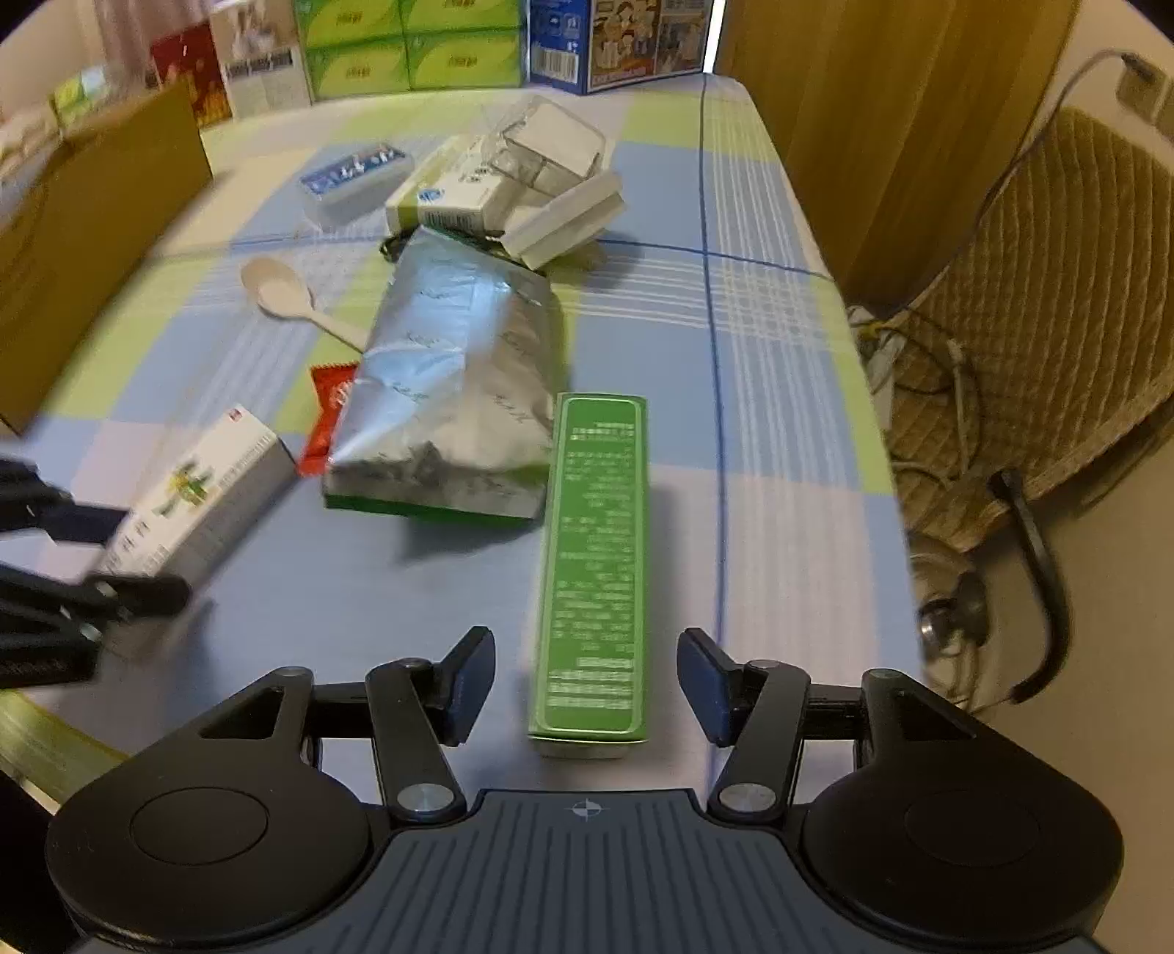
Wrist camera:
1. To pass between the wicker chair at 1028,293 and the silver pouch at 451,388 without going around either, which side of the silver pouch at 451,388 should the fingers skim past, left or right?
right
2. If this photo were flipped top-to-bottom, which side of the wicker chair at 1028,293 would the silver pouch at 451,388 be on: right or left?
left
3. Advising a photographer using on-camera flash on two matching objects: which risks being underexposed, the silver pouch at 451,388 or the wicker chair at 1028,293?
the wicker chair
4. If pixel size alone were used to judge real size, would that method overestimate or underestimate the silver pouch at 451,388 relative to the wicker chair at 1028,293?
overestimate
